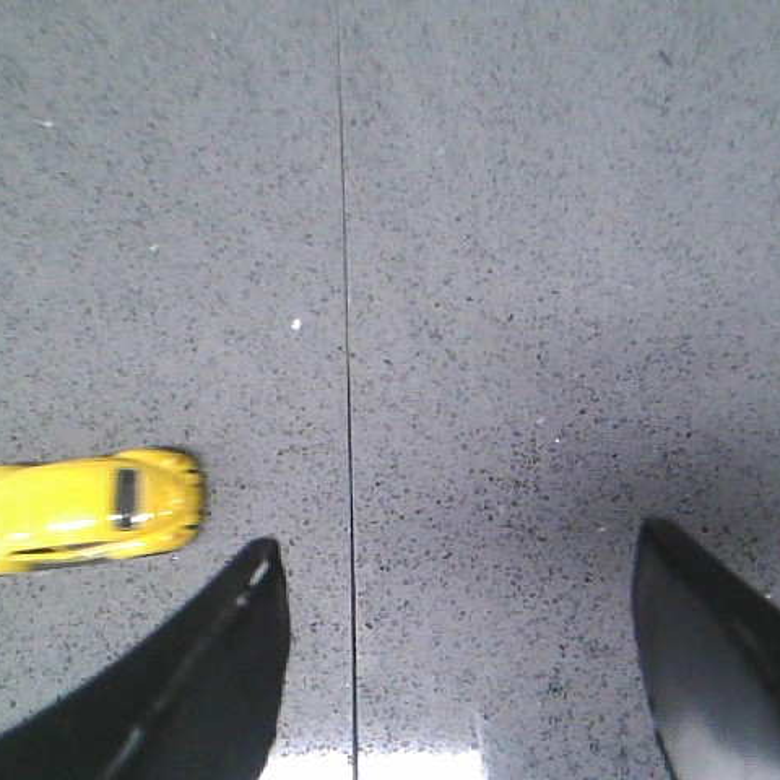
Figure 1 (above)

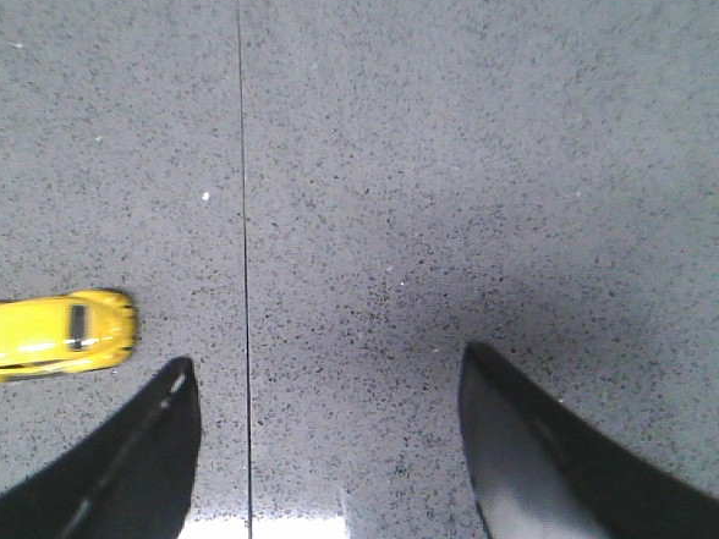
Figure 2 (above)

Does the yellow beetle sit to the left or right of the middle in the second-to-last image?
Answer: Left.
